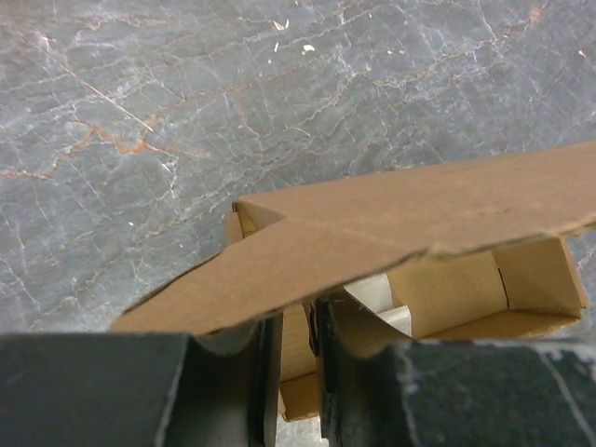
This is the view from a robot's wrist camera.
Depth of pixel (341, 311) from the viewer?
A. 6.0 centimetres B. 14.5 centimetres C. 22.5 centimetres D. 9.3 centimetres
D
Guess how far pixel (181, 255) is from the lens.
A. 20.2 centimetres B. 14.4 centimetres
A
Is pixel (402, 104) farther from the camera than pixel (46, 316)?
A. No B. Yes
B
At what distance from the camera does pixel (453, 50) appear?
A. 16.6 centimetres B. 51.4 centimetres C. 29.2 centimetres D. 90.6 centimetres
C
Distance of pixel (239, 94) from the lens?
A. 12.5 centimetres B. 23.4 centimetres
B
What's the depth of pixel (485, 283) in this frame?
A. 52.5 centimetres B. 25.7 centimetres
B
